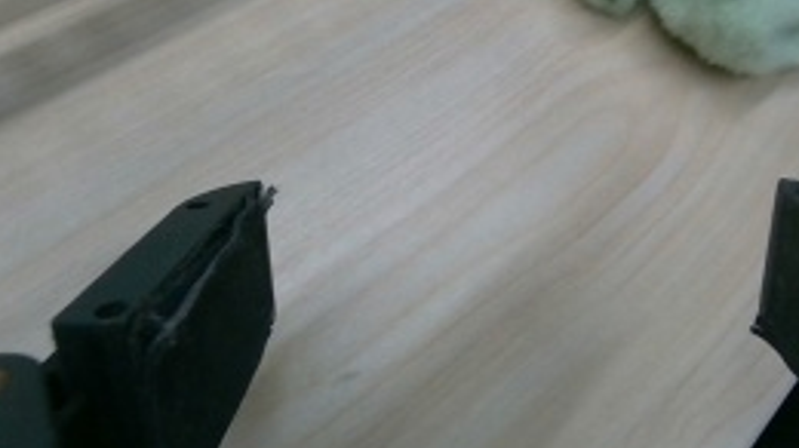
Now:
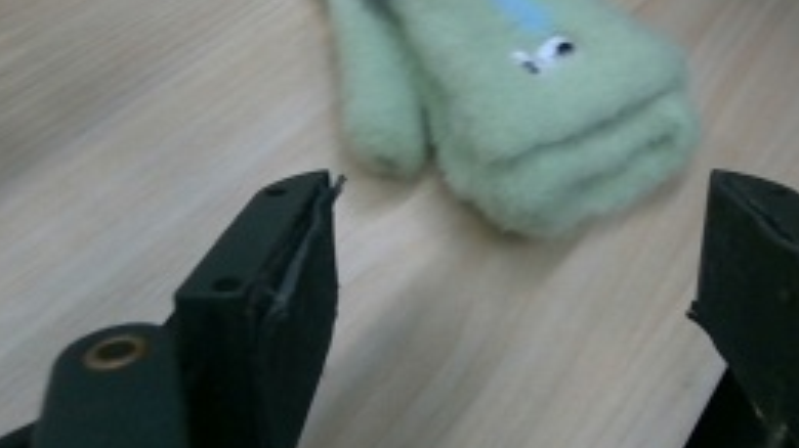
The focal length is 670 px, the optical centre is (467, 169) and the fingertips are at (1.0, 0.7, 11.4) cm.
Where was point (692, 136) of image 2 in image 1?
out of view
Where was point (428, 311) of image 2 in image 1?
[639, 123]
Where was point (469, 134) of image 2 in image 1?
out of view
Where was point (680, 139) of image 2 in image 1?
out of view
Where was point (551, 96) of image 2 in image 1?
out of view
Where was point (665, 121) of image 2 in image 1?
out of view
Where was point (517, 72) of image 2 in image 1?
out of view
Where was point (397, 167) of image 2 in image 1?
out of view
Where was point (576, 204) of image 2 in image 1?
[782, 46]
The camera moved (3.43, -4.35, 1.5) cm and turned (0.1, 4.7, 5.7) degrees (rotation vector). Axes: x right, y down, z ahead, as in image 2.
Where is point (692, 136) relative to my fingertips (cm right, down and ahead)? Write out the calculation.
Match in image 1: out of view, so can't triangulate
Depth ≈ 16.2 cm
Right of the camera = (x − centre x) × depth ÷ focal length = (692 − 467) × 16.2 ÷ 670 = 5.4 cm
Down from the camera = (y − centre y) × depth ÷ focal length = (136 − 169) × 16.2 ÷ 670 = -0.8 cm
Offset = (right, down, depth) − fingertips = (5.4, -0.8, 16.2) − (1.0, 0.7, 11.4) = (4.4, -1.5, 4.8) cm
Between the fingers? no
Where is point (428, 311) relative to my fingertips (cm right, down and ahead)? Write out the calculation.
Match in image 1: (639, 123)
Lens distortion: small
Corrected for the turn = (639, 123) rotated by (-0.1, -4.7, -5.7) degrees = (576, 111)
Shift in y = 111 − 311 = -200 px
Pixels from centre = 111 − 169 = -58 px
Depth = (focal length × move down − pixels from centre × move ahead) ÷ shift = (670 × (-4.35) − (-58) × 1.5) ÷ (-200) = (-2914.5 − (-87)) ÷ (-200) = -2827.5 ÷ (-200) = 14.1 cm
Right of the camera = (x − centre x) × depth ÷ focal length = (428 − 467) × 14.1 ÷ 670 = -0.8 cm
Down from the camera = (y − centre y) × depth ÷ focal length = (311 − 169) × 14.1 ÷ 670 = 3.0 cm
Offset = (right, down, depth) − fingertips = (-0.8, 3.0, 14.1) − (1.0, 0.7, 11.4) = (-1.8, 2.3, 2.7) cm
Between the fingers? no
